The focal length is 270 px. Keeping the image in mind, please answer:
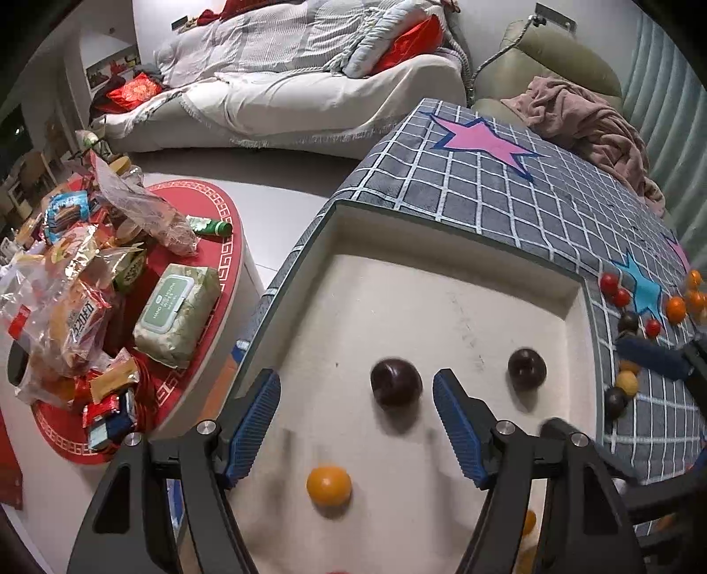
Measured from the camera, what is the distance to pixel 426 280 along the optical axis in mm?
190

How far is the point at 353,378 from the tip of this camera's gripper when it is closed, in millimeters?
22

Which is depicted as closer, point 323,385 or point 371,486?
point 371,486

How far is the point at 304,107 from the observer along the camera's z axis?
0.826m

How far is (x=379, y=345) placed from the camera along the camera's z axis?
0.533 ft

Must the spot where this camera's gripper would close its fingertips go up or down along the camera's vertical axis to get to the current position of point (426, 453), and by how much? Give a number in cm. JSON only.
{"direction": "down", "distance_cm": 4.7}

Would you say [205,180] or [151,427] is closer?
[151,427]

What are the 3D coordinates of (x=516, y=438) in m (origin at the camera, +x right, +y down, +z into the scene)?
(0.049, 0.042, 0.065)

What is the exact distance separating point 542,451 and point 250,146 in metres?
1.377

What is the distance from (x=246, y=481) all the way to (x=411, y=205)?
249mm

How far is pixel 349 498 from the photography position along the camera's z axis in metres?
0.114

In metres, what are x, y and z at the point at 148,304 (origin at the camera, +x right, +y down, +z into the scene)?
(-0.314, 0.004, 0.325)

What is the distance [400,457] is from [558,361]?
13.5cm

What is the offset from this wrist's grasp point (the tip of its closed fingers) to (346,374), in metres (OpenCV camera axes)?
(-0.006, 0.006, 0.022)

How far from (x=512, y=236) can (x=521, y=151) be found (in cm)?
27.3

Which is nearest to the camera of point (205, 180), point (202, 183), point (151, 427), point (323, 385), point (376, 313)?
point (323, 385)

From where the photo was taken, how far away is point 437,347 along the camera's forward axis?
0.532 feet

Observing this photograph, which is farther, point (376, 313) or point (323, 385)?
point (376, 313)

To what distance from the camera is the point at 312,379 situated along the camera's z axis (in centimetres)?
15.0

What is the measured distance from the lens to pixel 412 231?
0.186 meters

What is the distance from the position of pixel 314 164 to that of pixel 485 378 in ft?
4.119

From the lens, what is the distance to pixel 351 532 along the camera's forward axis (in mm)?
103

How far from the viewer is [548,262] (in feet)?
0.548

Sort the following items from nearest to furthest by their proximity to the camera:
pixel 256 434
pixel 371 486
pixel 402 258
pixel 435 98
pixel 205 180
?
1. pixel 256 434
2. pixel 371 486
3. pixel 402 258
4. pixel 435 98
5. pixel 205 180

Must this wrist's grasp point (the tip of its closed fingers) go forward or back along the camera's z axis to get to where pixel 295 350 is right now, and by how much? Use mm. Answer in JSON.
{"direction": "forward", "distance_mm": 28}

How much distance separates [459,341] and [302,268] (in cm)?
10.8

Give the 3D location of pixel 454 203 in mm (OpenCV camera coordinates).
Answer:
(97, -97, 246)
